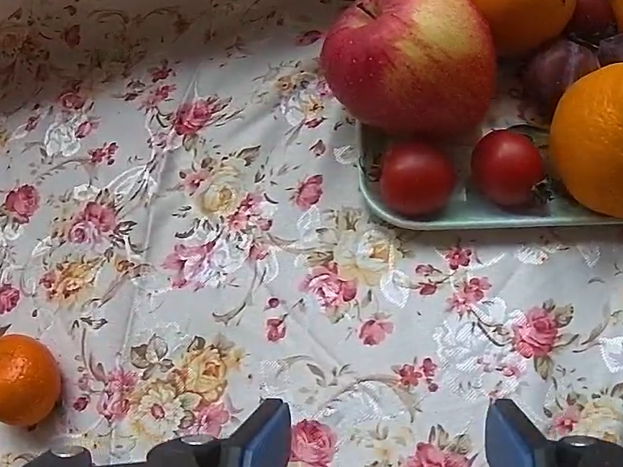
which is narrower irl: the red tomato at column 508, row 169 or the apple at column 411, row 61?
The red tomato
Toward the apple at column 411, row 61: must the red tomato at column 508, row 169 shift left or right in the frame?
Left
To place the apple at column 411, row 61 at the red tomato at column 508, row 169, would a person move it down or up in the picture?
Down
